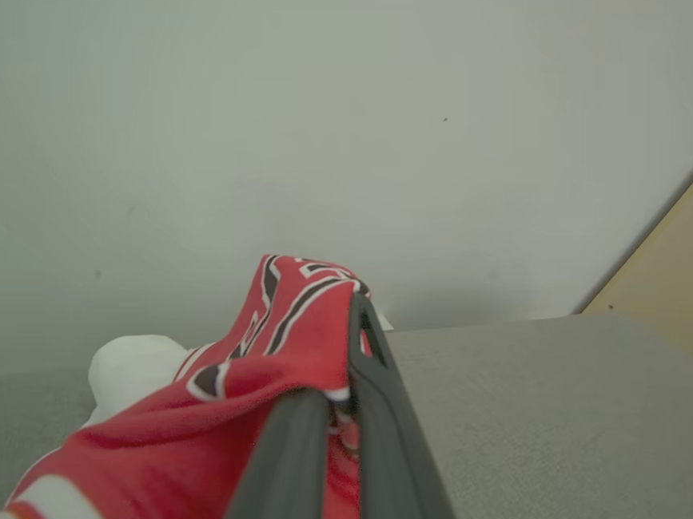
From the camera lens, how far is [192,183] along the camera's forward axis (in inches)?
16.59

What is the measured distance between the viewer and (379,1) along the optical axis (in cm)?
38.4

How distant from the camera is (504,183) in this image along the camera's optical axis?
58.5 cm

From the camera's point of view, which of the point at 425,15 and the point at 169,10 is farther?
the point at 425,15

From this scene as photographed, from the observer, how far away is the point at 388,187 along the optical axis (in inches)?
20.31

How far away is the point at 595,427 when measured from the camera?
35.1 centimetres

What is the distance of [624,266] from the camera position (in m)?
0.860

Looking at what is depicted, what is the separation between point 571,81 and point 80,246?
0.631 m

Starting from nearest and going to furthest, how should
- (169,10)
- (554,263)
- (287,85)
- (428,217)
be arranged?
(169,10), (287,85), (428,217), (554,263)

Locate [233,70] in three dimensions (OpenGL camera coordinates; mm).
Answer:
(-106, 178, -375)

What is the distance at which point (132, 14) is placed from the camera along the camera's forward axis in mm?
324

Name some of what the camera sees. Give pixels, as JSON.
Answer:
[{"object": "red jersey", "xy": [198, 425]}]

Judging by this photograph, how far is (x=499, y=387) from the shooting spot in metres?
0.365

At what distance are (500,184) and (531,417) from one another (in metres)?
0.358

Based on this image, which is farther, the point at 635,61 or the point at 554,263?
the point at 554,263

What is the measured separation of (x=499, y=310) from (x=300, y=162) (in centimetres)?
54.3

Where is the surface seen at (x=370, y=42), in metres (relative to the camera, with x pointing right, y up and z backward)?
(0.024, 0.219, -0.404)

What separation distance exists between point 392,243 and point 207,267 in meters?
0.259
